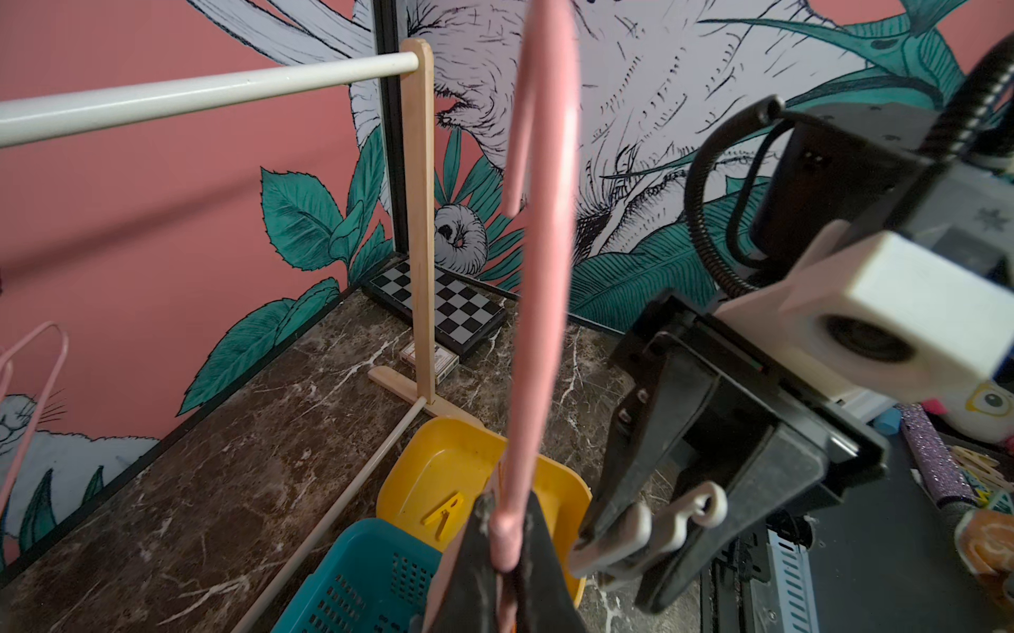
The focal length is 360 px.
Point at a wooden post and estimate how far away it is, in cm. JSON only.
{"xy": [417, 82], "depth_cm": 30.1}
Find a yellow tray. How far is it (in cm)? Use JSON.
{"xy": [438, 478], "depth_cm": 49.3}
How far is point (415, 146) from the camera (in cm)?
33.3
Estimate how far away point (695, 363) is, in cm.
14.6
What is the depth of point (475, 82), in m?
0.679
